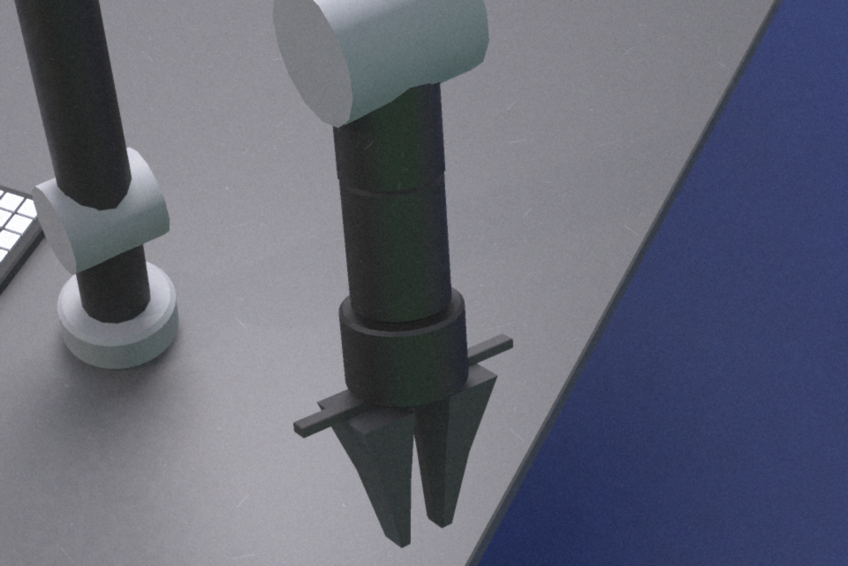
Prompt: Report the point-to-point distance between the point at column 359, row 362 and the point at column 119, row 181. I need it in feet. Digits only.
Response: 1.3

Prompt: Estimate the distance between the camera and the point at column 86, row 254. I need it in feet. Digits only.
Response: 3.6

Prompt: Looking at this photo, what's the depth of the point at column 774, row 515, in feet? Digits only.
Response: 7.0

Prompt: In three-dimensional space, how far apart are the point at column 110, row 12 and the point at column 210, row 279, in feet? Digits only.
Response: 1.2

